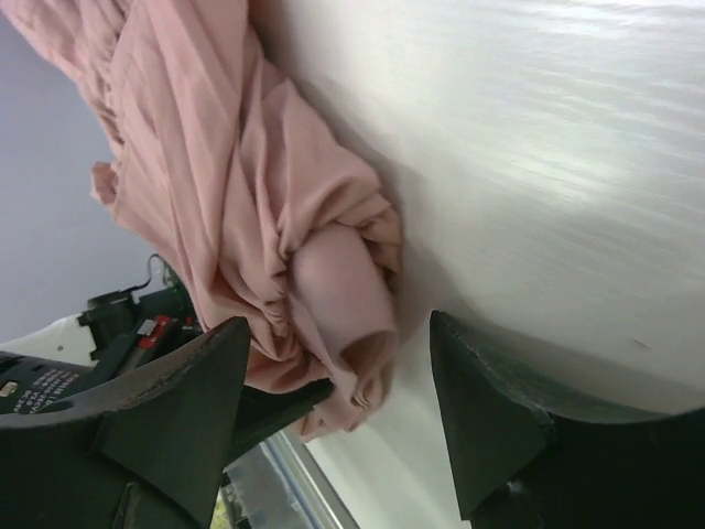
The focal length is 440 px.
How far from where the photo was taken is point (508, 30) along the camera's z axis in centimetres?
9.5

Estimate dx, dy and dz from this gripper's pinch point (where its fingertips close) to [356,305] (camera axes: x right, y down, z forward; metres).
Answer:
(0.006, -0.007, -0.009)

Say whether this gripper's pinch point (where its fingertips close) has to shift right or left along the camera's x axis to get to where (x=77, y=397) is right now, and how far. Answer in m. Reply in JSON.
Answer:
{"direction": "left", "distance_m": 0.045}

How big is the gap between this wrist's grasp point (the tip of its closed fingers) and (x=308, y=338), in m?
0.013

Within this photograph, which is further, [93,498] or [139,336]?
[139,336]

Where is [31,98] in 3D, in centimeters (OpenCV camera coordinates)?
(-51.5, -26.9, 68.6)

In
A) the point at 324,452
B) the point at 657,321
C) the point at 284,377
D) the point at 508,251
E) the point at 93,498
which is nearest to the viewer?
the point at 93,498

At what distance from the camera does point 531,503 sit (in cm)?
6.7

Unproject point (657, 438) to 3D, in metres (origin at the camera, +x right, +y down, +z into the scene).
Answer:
(0.029, 0.016, 0.041)

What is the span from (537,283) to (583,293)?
1.2cm

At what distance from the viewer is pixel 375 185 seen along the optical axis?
0.139 meters

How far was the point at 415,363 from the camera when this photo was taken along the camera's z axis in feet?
0.551

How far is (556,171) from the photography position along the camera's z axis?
0.097 m

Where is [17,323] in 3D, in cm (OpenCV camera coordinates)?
(-63.9, 10.6, 81.4)

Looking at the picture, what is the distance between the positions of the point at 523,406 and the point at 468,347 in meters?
0.036

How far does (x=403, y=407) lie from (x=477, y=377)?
103 mm

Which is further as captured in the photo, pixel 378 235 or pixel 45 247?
pixel 45 247

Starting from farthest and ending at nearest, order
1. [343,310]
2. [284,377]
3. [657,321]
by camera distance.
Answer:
1. [284,377]
2. [343,310]
3. [657,321]

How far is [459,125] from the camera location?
11.5cm

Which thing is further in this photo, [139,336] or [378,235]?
[139,336]

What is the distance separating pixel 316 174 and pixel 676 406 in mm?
109

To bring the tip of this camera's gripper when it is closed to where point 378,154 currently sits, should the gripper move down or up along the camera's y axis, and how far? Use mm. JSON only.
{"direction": "up", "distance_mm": 58}

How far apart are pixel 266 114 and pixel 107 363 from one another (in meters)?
0.139

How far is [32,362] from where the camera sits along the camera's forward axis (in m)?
0.212

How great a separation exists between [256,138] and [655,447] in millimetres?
133

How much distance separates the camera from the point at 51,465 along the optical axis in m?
0.052

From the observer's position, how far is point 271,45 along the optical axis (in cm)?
18.5
